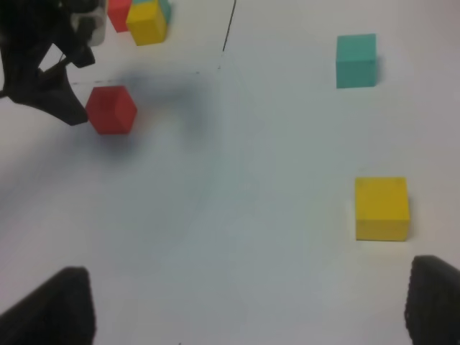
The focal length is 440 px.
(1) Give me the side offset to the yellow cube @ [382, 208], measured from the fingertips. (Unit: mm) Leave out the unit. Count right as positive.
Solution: +119
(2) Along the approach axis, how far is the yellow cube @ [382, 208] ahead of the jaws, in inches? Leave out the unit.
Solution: 7.7
